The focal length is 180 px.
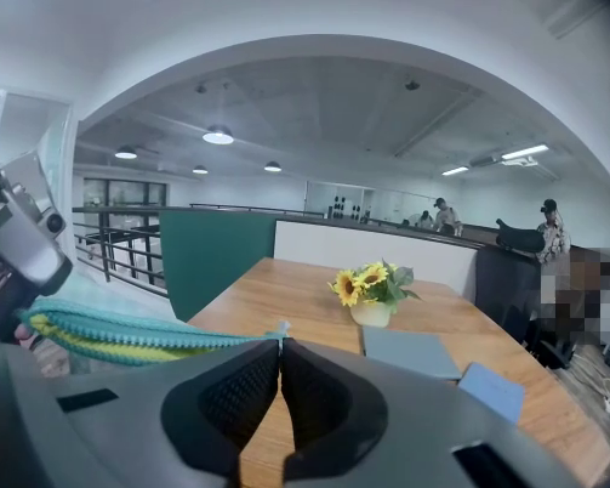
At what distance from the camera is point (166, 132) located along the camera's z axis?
124.83 inches

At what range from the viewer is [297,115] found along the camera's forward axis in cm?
364.1

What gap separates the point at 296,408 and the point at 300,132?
507.8cm

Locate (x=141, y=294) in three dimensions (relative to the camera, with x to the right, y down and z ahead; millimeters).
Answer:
(-1699, 531, 1445)

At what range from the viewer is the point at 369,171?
5220 mm

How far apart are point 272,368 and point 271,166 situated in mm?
5337

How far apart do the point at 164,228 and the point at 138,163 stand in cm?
485.7

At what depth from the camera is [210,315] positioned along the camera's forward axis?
0.42 meters

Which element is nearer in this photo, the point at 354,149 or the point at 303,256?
the point at 303,256

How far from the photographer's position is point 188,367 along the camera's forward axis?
5.8 centimetres

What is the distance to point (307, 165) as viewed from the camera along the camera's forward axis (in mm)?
5054

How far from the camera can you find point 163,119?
277.1cm

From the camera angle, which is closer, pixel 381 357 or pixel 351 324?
pixel 381 357

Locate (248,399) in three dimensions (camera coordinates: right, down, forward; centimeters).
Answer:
(-2.6, 7.6, 7.0)

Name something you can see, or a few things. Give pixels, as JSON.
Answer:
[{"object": "teal pouch", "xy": [136, 334]}]

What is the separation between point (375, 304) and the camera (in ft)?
1.46

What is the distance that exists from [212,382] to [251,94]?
4130 millimetres

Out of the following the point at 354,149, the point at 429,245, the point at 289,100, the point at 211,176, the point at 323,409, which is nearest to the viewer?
the point at 323,409
